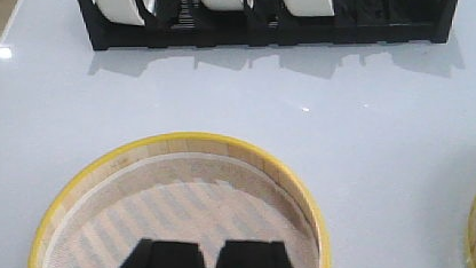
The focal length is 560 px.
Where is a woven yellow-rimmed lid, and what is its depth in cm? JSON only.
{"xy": [206, 189], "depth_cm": 49.0}
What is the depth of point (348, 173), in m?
0.51
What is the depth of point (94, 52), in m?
0.66
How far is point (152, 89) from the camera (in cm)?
60.8
